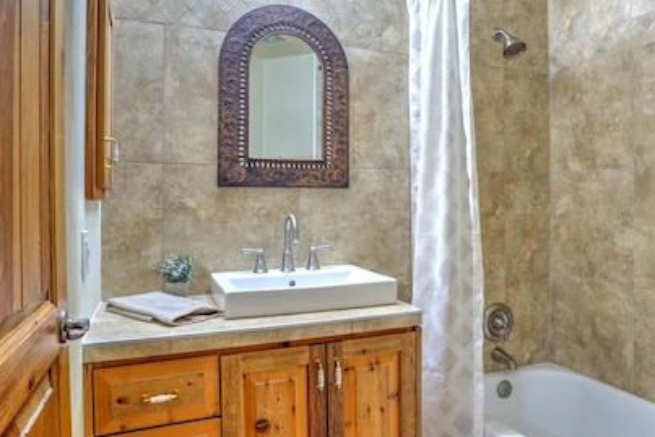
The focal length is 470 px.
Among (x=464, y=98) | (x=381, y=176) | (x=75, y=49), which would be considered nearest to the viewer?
(x=75, y=49)

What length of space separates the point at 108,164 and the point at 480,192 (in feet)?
5.48

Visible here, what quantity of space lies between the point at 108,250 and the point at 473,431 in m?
1.57

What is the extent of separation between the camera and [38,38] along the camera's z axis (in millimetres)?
732

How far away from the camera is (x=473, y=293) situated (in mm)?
1807

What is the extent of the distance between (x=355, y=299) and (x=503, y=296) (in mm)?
1080

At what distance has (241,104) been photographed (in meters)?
2.05

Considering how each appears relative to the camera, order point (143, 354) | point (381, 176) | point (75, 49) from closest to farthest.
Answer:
1. point (75, 49)
2. point (143, 354)
3. point (381, 176)

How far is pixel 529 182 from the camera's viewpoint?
243 centimetres

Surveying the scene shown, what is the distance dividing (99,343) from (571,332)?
6.97ft

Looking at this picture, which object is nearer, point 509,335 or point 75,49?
point 75,49

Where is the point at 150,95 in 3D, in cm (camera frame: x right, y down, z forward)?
(-68, -49, 196)

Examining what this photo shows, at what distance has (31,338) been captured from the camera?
0.70 m

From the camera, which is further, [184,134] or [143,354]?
[184,134]

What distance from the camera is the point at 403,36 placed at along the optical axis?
7.42 ft

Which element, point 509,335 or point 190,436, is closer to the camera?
point 190,436

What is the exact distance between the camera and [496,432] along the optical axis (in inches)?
70.5

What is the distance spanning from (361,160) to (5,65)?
1709 millimetres

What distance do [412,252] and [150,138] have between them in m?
1.25

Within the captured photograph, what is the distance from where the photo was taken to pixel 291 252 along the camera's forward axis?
6.69 feet

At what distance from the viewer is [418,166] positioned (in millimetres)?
2002

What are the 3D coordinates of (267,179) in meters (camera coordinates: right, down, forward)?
(-0.25, -0.17, 2.09)

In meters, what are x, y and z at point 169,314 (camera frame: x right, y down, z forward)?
(-0.49, 0.30, 1.59)
